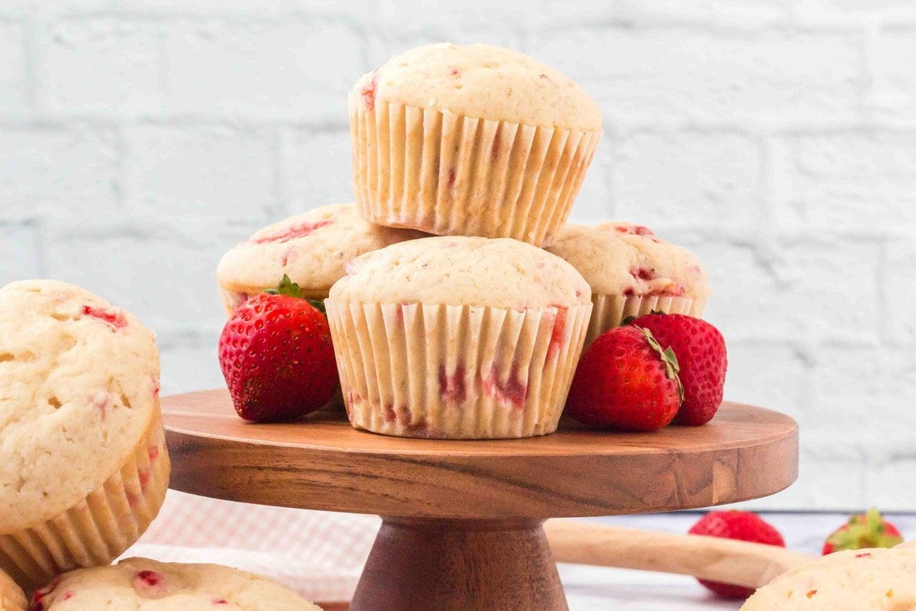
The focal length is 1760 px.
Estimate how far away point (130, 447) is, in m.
0.431
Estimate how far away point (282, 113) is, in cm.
77.3
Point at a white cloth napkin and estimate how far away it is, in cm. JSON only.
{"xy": [264, 541], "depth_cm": 65.7}
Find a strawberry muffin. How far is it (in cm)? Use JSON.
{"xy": [457, 337], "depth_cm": 46.5}
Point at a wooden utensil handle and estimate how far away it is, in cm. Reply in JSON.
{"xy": [670, 552], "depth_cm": 61.0}
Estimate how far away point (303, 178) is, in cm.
77.1
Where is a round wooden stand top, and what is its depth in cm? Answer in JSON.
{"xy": [478, 463], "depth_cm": 43.1}
